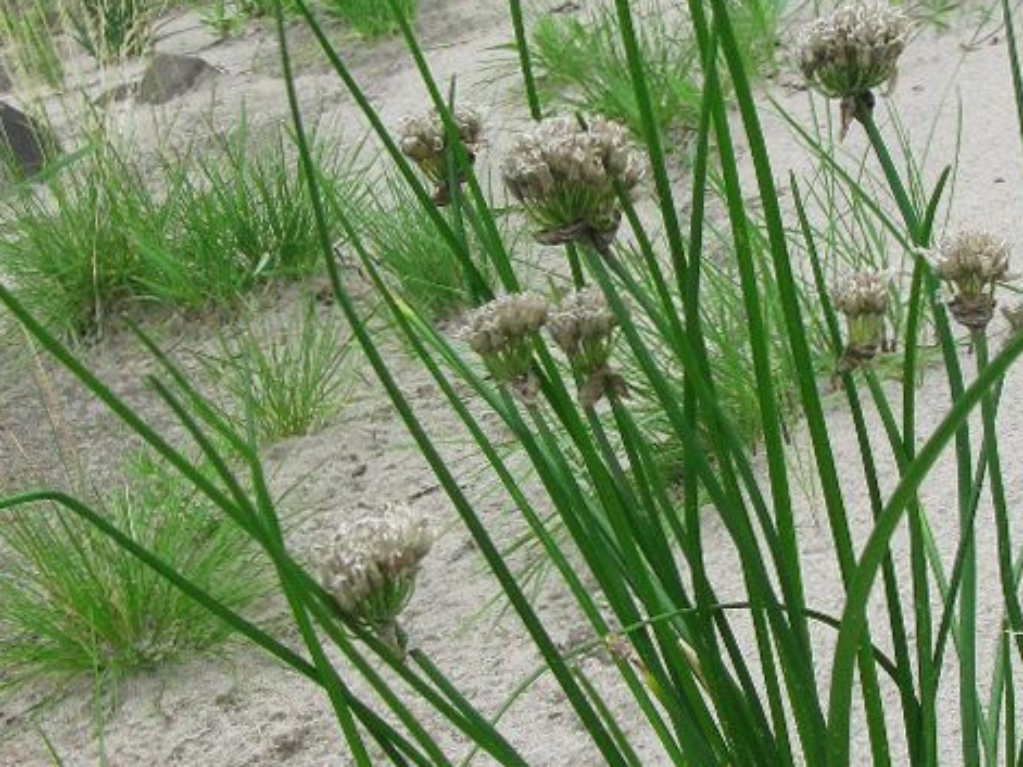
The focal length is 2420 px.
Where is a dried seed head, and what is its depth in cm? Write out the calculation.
Location: (574, 179)
Opposite edges: (513, 144), (620, 207)
Size in pixels = √((620 − 513)² + (207 − 144)²) = 124 px
True size ≈ 3.3 cm
Depth = focal length × true size ÷ size in pixels = 2420 × 3.3 ÷ 124 = 64.4 cm
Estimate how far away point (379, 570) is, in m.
0.647
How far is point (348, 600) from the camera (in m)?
0.645
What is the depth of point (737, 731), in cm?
68.6
